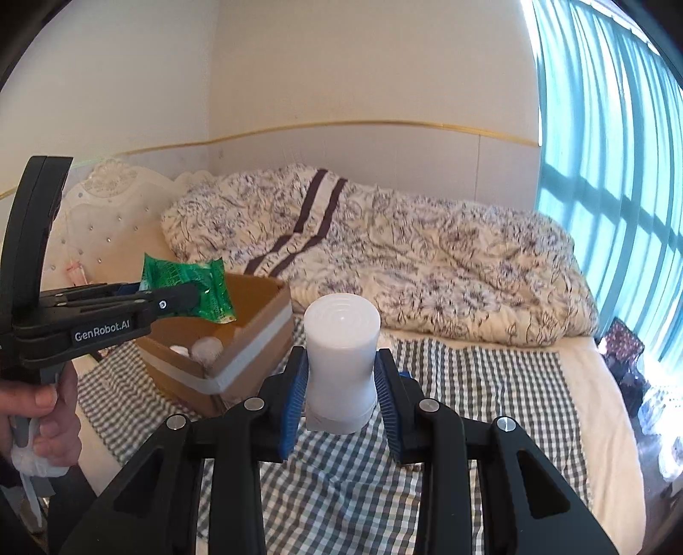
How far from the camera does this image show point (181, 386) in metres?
0.34

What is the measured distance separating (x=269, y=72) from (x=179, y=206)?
1026 millimetres

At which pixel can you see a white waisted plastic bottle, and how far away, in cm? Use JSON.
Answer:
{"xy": [342, 363], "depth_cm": 10.1}

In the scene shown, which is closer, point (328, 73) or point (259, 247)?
point (259, 247)

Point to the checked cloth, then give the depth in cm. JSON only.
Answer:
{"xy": [470, 384], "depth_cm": 43.3}

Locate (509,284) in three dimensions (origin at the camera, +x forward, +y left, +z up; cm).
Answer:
(57.9, -43.3, 0.7)

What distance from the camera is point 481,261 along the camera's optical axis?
658 mm

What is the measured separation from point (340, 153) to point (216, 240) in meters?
0.77

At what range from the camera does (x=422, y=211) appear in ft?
2.83

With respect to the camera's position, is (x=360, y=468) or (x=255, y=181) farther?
(x=255, y=181)

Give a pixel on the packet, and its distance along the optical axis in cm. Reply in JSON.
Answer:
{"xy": [213, 290], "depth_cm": 19.2}

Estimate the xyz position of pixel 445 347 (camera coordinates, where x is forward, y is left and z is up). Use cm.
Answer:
(52.9, -22.6, -13.1)

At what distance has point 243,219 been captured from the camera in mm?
949

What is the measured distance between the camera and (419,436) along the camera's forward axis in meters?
0.06

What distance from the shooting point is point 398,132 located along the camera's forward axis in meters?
1.09

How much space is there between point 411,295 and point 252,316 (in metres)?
0.38

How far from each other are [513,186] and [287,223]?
1043mm

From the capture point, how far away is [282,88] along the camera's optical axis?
1185mm

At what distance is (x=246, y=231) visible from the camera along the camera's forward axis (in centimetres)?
93.5

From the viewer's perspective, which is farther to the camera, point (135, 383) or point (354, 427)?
point (135, 383)
